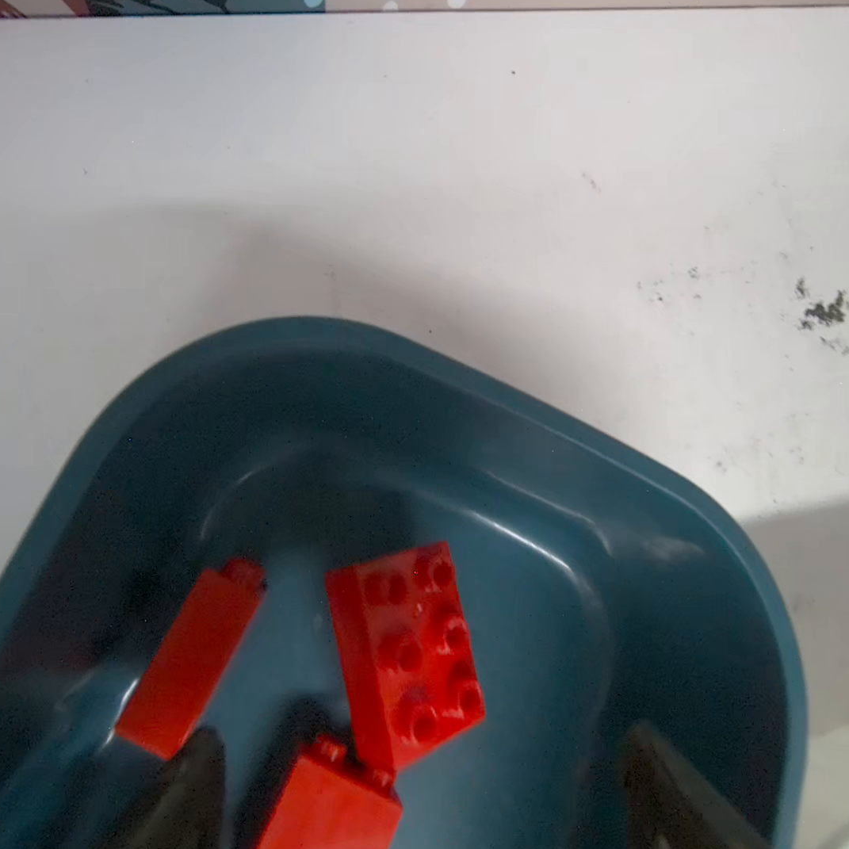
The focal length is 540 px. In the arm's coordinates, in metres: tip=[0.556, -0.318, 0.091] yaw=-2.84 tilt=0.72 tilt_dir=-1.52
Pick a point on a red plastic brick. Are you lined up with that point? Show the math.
Red plastic brick: at (395, 602)
Where the gripper would land if lowered straight down: (377, 697)
Error right in the image: about 0.004 m
Error up in the image: about 0.023 m
Image right, in the arm's axes = (cos(yaw), sin(yaw)) = (cos(-2.84), sin(-2.84)) = (-0.955, -0.297)
Image up, in the arm's axes = (-sin(yaw), cos(yaw)) = (0.297, -0.955)
Move = error right * image right + error up * image up = 0.004 * (-0.955, -0.297) + 0.023 * (0.297, -0.955) = (0.003, -0.023) m
Target = tip + move = (0.556, -0.318) + (0.003, -0.023) = (0.559, -0.341) m
Distance to move = sqrt(0.003^2 + (-0.023)^2) = 0.023 m
Lined up (within 0.02 m)? 0.023 >= 0.02, so no
